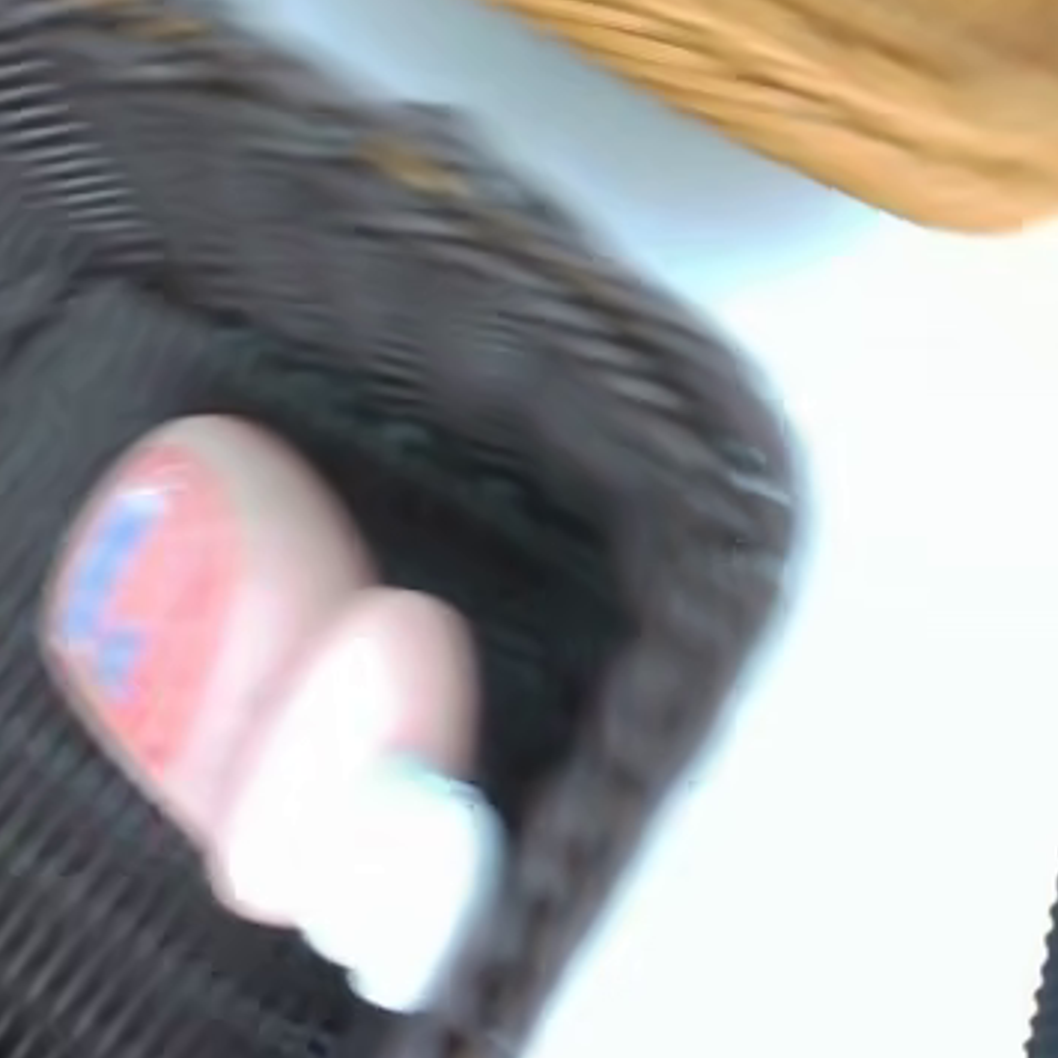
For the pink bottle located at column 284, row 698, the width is 51 millimetres.
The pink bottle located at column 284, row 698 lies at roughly 267 millimetres from the camera.
